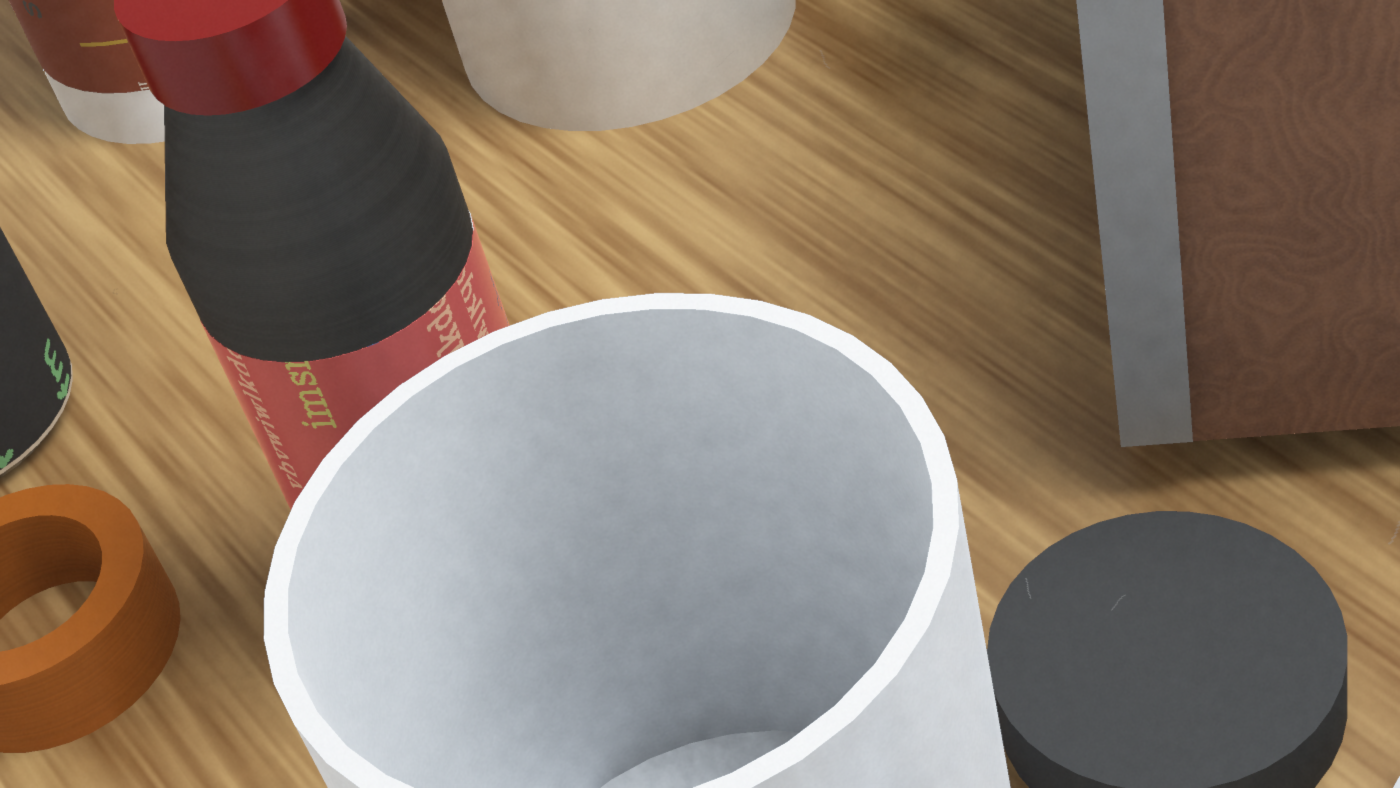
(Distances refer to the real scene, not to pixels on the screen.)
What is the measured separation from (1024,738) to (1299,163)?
0.097 metres

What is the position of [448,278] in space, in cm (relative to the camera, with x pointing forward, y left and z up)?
(35.1, 3.8, 1.8)

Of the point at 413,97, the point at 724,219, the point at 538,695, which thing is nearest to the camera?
the point at 538,695

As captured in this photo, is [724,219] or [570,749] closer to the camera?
[570,749]

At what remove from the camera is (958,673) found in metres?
0.278

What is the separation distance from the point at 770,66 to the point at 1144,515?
0.170 meters

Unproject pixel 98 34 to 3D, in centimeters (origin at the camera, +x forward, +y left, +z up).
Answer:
(51.4, 13.4, 8.0)

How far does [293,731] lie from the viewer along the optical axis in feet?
1.320

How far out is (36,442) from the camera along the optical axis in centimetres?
46.2

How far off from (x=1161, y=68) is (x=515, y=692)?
5.26 inches

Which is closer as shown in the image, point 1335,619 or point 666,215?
point 1335,619

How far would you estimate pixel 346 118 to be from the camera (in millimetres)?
332

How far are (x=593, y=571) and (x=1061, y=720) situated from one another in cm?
7.6

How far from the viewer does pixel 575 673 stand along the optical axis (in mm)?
358

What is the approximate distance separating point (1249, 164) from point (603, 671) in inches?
4.95

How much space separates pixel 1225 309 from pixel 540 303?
0.501ft

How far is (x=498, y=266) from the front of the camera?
48.0 centimetres

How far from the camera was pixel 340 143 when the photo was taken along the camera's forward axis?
332 millimetres

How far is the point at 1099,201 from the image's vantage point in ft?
1.163

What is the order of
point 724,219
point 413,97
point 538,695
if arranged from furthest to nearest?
point 413,97, point 724,219, point 538,695

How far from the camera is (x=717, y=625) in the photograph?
35.9 centimetres

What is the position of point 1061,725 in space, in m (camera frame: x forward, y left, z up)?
(0.354, -0.055, -0.051)

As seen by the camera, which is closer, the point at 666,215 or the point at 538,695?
the point at 538,695
